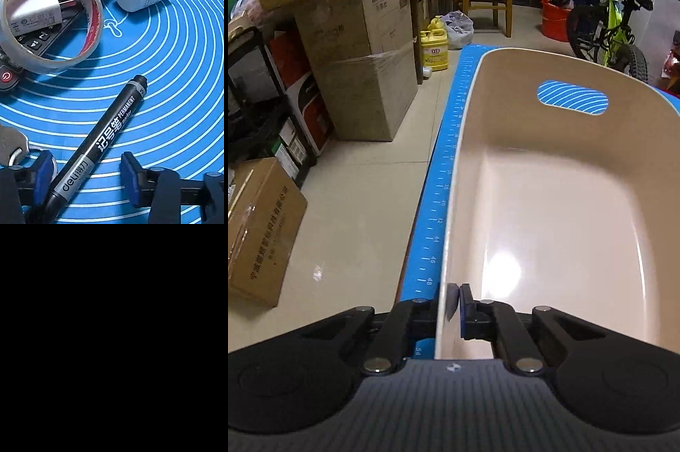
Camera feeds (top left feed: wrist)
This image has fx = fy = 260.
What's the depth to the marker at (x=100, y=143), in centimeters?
16.1 cm
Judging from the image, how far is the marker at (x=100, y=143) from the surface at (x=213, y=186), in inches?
3.5 in
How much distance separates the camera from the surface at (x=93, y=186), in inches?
6.3 in
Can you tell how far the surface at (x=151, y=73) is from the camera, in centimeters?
21.0 cm
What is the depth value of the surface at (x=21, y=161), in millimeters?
164 mm
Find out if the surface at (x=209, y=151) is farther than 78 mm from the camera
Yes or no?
yes
